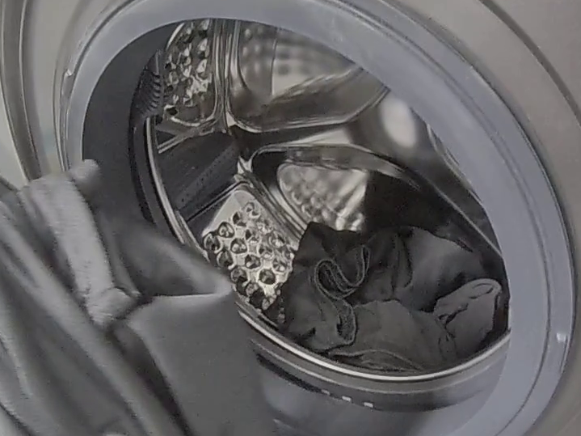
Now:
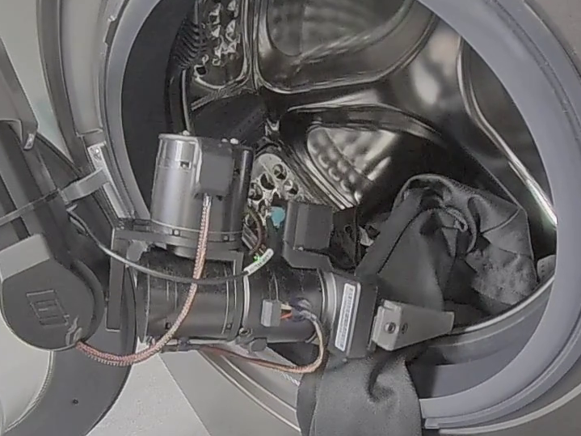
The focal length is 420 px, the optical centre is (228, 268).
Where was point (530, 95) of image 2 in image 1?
[480, 166]
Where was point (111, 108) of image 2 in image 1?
[73, 155]
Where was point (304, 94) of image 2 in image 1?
[275, 133]
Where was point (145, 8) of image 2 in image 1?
[100, 64]
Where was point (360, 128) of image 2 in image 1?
[332, 167]
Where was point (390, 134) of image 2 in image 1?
[362, 173]
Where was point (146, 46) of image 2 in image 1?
[105, 99]
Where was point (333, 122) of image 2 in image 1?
[304, 161]
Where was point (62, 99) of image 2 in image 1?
[27, 144]
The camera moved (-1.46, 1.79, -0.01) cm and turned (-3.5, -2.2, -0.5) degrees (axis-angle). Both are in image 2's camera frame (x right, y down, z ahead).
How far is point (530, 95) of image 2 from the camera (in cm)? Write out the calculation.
Match in image 1: (480, 166)
Lens distortion: too large to triangulate
Depth ≈ 11.3 cm
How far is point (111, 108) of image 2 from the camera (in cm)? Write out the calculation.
Match in image 1: (73, 155)
Lens distortion: too large to triangulate
Depth ≈ 27.9 cm
